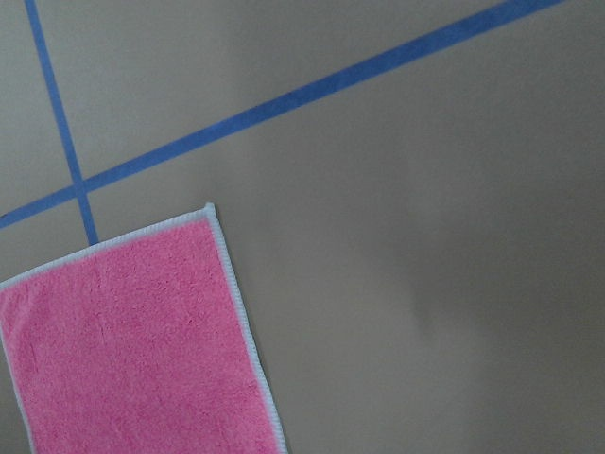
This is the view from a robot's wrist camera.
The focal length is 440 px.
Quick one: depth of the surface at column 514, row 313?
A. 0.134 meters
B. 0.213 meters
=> B.
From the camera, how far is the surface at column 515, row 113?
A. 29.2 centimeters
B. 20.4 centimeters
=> B.
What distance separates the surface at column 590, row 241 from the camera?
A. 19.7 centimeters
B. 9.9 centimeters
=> A.
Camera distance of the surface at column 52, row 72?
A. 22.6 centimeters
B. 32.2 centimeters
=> B.
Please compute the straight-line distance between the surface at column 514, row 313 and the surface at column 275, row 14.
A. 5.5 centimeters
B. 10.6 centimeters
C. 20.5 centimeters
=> C.
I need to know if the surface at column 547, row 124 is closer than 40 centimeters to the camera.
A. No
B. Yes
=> B.
